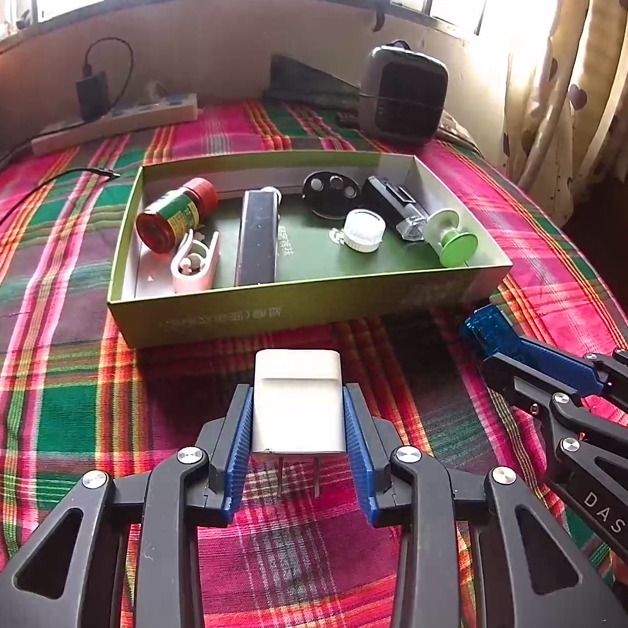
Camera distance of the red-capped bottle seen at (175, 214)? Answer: 18.3 cm.
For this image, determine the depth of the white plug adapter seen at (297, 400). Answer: 11.1 cm.
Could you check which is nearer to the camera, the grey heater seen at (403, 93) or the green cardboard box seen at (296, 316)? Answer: The green cardboard box.
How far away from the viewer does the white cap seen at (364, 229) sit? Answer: 21.0 cm.
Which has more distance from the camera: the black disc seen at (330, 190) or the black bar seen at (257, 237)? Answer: The black disc.
